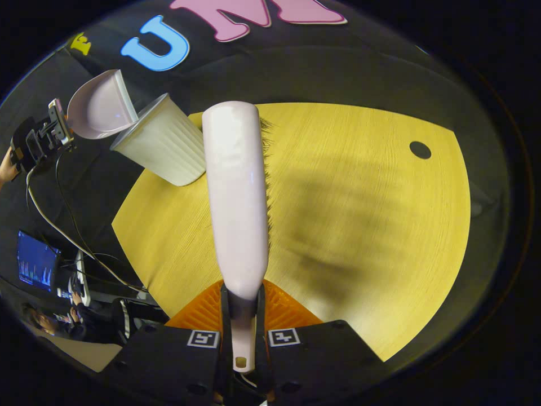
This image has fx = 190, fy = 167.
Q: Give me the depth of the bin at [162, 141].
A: 37.3 cm
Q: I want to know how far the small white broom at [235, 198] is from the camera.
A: 9.8 cm
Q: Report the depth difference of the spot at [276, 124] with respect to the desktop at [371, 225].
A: 19.9 cm
